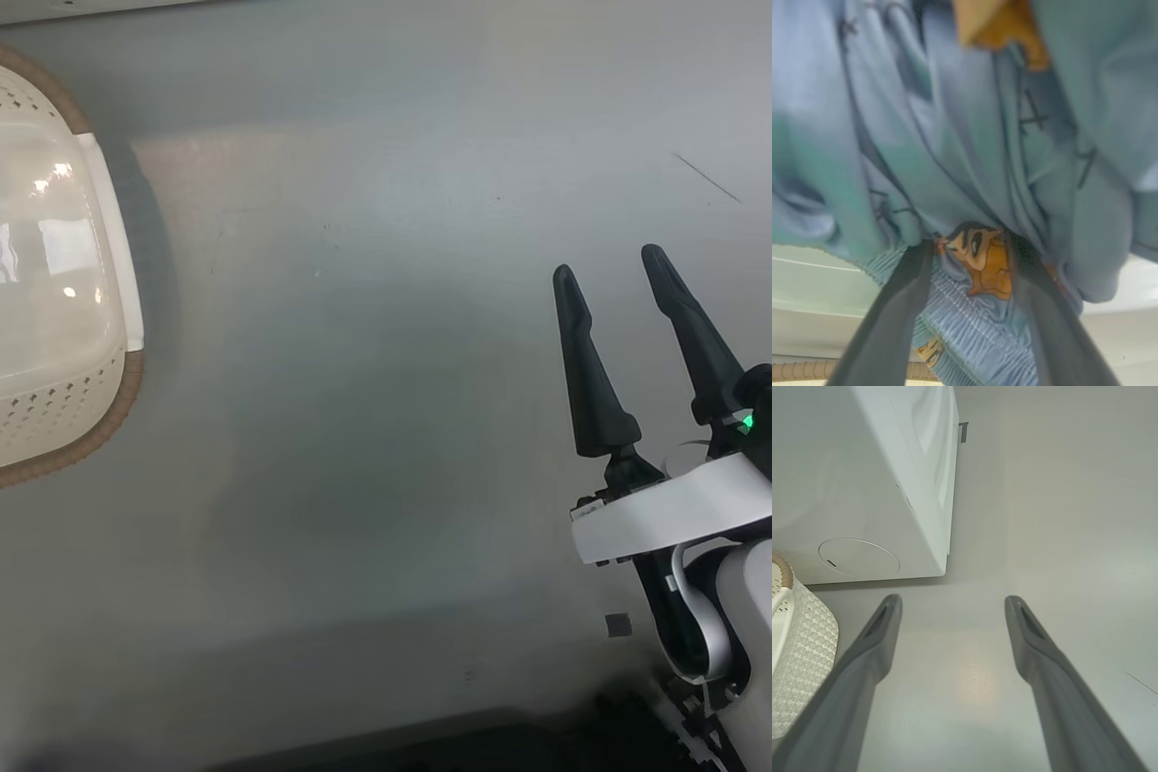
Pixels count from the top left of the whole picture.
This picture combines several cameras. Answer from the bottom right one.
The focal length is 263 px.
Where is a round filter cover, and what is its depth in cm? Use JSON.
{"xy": [859, 558], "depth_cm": 34.7}
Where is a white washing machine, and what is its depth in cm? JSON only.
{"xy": [841, 466], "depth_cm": 22.2}
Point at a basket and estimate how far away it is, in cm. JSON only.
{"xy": [803, 644], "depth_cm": 30.4}
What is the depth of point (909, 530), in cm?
29.2
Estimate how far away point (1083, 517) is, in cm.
41.3
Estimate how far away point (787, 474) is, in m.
0.23
